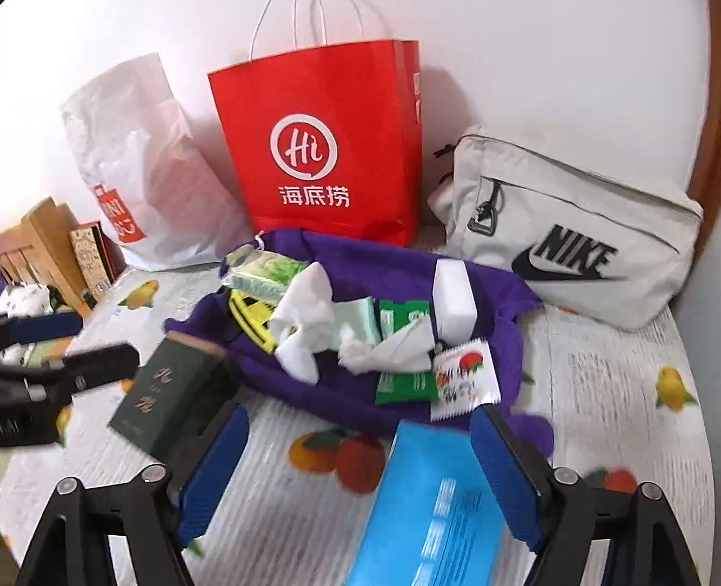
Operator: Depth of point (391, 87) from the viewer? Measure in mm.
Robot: That's 285 mm.
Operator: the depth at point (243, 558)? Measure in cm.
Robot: Estimated at 19.0 cm.
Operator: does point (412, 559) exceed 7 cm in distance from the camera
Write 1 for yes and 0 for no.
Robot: 1
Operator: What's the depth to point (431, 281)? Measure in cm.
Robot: Approximately 38.8 cm.
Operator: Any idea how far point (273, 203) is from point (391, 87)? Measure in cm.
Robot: Best guess: 22.2 cm.
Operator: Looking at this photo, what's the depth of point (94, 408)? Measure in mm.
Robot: Close to 298 mm.
